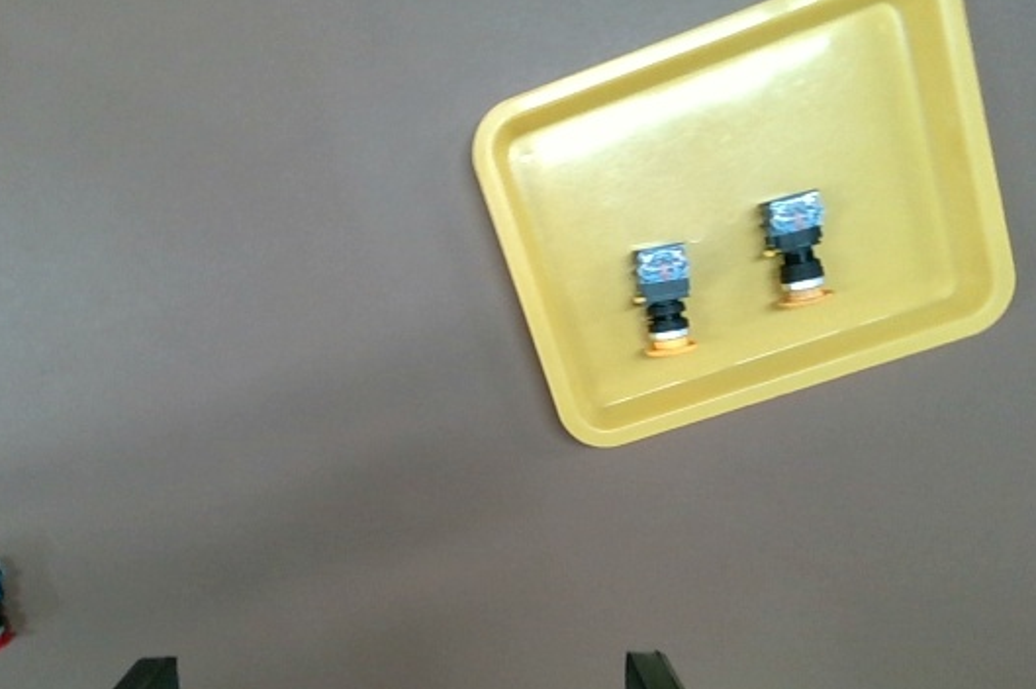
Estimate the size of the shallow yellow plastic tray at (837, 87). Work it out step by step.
Real span ≈ 33.2 cm
Opposite edges: (516, 282), (984, 126)
Apparent span = √((984 - 516)² + (282 - 126)²) = 493 px
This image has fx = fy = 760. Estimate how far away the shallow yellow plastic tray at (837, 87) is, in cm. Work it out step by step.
Depth = focal length · real span / apparent span = 760 · 33.2 / 493 = 51.2 cm
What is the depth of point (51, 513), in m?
0.649
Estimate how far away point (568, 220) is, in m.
0.565
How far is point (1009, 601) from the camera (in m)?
0.610
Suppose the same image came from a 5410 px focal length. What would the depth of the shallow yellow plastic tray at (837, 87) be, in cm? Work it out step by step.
Depth = focal length · real span / apparent span = 5410 · 33.2 / 493 = 364.3 cm
